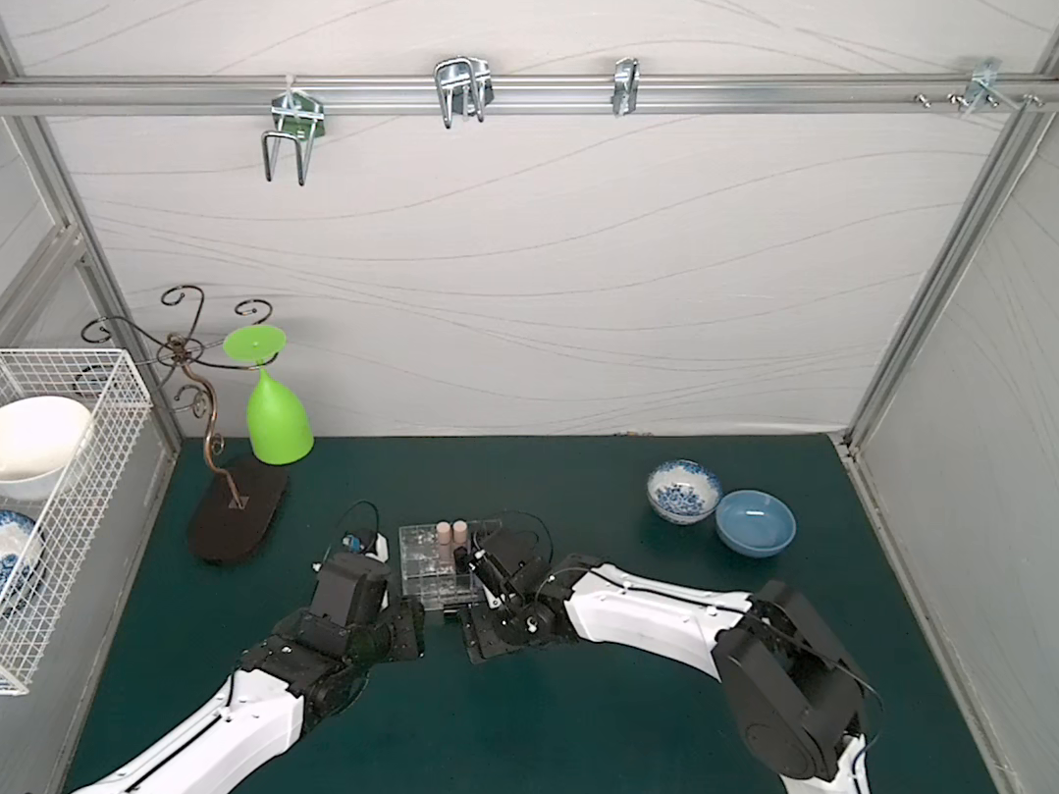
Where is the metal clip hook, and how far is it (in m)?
(626, 89), 0.802 m
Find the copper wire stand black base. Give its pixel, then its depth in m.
(236, 512), 1.114 m
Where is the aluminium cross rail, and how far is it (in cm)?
(963, 85), 80.1 cm
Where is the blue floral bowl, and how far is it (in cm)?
(682, 492), 114.6 cm
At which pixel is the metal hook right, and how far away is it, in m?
(982, 89), 0.792 m
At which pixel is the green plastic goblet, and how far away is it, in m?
(281, 433), 0.938 m
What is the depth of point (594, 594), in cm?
67.7
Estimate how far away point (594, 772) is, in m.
0.875
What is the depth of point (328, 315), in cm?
108.1
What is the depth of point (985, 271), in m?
0.981
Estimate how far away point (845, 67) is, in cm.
83.6
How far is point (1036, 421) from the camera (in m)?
0.881
